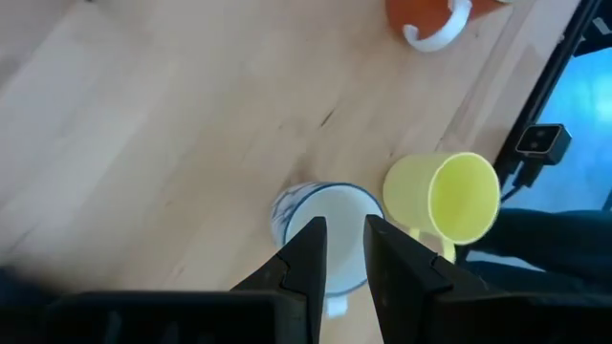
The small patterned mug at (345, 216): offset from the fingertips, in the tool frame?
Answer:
17 millimetres to the right, 52 millimetres down and 111 millimetres forward
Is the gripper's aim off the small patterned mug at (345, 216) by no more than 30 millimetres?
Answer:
No
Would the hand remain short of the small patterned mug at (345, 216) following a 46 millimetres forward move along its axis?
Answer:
Yes
